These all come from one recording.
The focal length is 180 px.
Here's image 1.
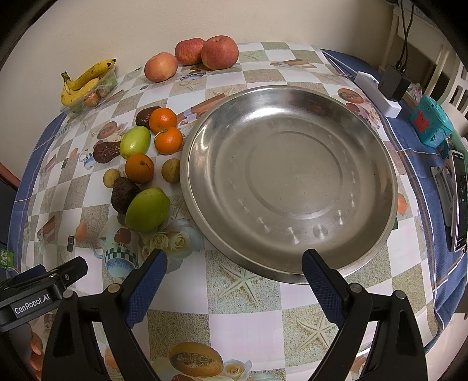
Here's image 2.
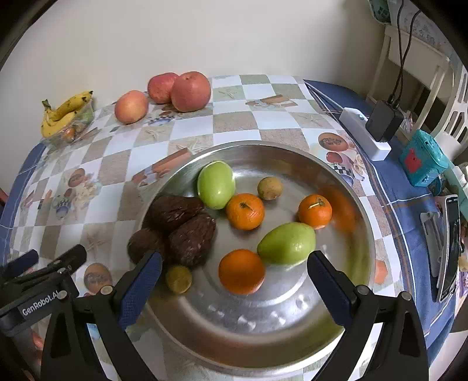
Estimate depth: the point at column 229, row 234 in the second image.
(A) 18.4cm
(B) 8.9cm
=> (A) 18.4cm
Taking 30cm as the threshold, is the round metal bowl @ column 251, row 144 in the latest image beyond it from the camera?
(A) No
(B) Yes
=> (A) No
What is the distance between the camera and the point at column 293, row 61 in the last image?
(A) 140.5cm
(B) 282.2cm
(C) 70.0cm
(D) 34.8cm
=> (D) 34.8cm
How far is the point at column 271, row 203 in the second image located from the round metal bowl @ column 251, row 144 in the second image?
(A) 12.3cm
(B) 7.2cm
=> (B) 7.2cm
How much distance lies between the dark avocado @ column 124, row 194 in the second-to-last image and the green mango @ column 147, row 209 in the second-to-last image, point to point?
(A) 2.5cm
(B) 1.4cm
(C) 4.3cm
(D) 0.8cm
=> (C) 4.3cm
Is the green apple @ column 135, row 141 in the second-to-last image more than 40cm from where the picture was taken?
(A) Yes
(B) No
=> (B) No
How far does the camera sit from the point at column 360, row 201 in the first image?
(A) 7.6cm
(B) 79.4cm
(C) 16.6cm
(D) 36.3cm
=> (C) 16.6cm
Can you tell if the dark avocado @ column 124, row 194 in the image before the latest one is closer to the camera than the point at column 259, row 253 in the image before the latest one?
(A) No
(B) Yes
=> (A) No
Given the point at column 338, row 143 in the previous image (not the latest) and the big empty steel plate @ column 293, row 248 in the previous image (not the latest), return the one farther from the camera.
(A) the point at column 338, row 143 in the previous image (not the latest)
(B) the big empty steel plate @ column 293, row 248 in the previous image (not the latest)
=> (A) the point at column 338, row 143 in the previous image (not the latest)
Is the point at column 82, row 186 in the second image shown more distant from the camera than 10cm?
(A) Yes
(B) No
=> (A) Yes
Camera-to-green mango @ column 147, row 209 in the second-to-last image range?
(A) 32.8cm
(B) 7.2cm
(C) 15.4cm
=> (C) 15.4cm
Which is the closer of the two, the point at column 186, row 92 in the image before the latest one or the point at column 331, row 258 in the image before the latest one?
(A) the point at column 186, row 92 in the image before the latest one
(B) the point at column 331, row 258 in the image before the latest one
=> (B) the point at column 331, row 258 in the image before the latest one
